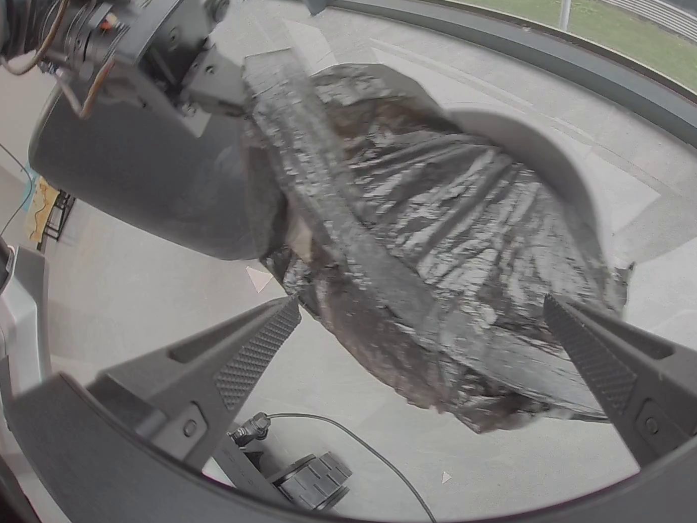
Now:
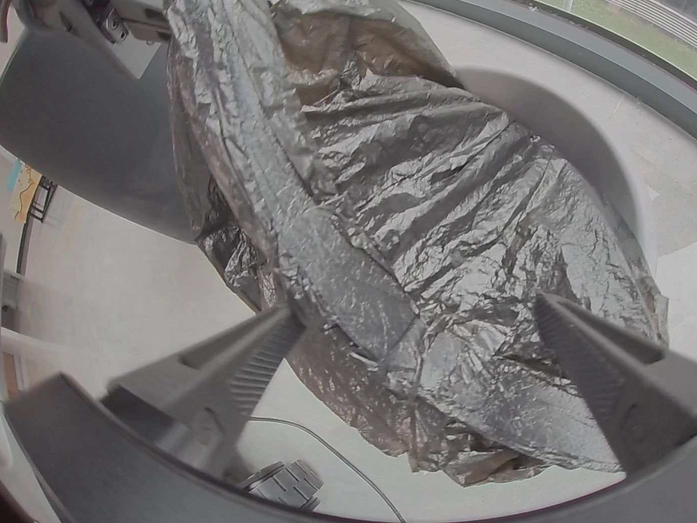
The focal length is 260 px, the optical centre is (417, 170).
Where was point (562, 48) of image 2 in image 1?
[554, 65]
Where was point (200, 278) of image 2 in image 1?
[230, 291]
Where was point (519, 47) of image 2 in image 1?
[515, 66]
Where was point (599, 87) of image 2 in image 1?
[590, 101]
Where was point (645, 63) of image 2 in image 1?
[633, 74]
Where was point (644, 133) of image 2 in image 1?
[634, 141]
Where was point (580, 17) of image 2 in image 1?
[571, 34]
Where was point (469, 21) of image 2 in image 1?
[467, 43]
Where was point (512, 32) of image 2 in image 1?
[508, 52]
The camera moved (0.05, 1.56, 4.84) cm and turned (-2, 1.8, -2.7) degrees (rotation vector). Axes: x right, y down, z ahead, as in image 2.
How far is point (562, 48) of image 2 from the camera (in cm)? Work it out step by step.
Match in image 1: (554, 65)
Lens distortion: too large to triangulate
Depth by eye ≈ 45.2 cm
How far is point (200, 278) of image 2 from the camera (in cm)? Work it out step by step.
Match in image 1: (230, 291)
Lens distortion: too large to triangulate
Depth by eye ≈ 39.1 cm
